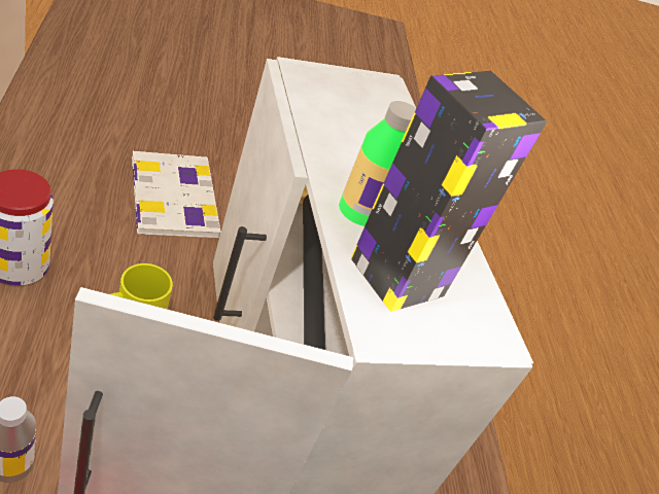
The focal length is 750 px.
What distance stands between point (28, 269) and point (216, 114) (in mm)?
584

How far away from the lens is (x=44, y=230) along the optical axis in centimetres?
100.7

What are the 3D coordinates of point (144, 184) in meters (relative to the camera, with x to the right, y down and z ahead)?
(-0.315, -0.106, 1.264)

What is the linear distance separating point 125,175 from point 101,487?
0.64m

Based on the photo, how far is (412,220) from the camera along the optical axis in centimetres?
63.5

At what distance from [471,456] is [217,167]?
2.211ft

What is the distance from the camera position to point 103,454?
2.429 ft

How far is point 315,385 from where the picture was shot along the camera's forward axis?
0.64m

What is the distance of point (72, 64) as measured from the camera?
147.8 cm

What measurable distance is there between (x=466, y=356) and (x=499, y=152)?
0.19 meters

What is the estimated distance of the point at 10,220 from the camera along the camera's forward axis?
0.96 meters

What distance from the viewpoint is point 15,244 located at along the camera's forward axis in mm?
991

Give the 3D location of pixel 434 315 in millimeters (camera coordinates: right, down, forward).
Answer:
(96, 63, 698)

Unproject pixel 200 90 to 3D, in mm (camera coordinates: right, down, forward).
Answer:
(-268, -325, 1542)

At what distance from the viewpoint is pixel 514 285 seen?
2.74 m

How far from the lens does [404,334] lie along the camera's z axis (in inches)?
26.33
